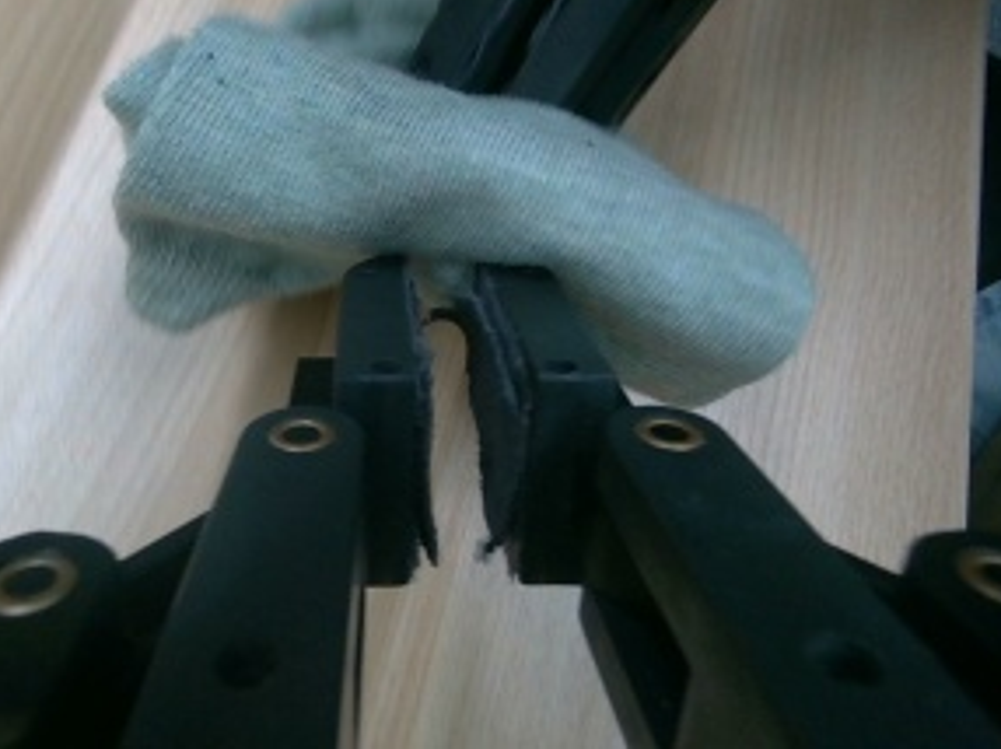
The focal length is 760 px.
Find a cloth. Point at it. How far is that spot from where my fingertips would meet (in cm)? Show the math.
Where the fingertips would meet: pixel (453, 379), depth ≈ 11.4 cm
Cloth: pixel (313, 162), depth ≈ 8.8 cm
Forward = object depth - fingertip depth = 8.8 - 11.4 = -2.6 cm
Right of the fingertips ≈ -1.8 cm
Down from the fingertips ≈ -2.7 cm
Total distance = √(forward² + right² + down²) = √((-2.6)² + (-1.8)² + (-2.7)²) = 4.2 cm
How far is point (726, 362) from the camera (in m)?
0.083
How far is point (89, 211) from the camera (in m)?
0.142
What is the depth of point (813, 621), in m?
0.051
